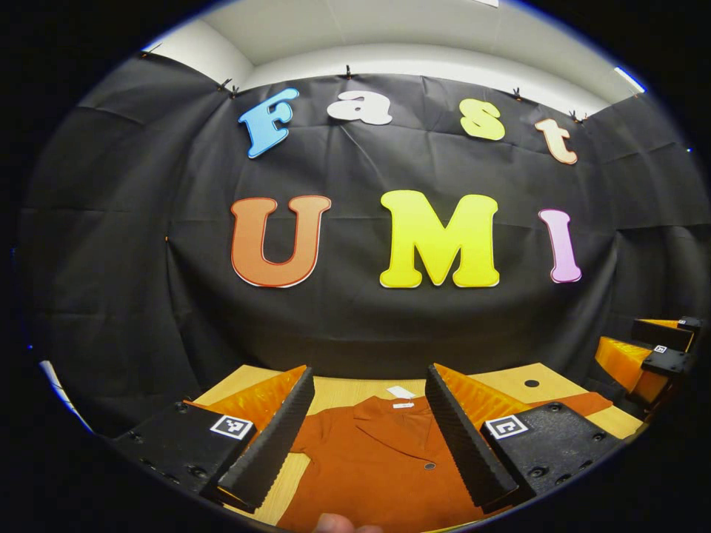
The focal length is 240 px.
**How far into the scene is the surface at 404,380, counting from the camera in cm? No need to be exact.**
64

**What depth does the camera see the surface at 298,221 at in cm? No need to be exact.**
66

**how far apart the surface at 404,380 and the surface at 174,304
(Unit: cm) No need to be exact.**
81

**Find the depth of the surface at 355,368. (Unit: cm) No need to be exact.**
65

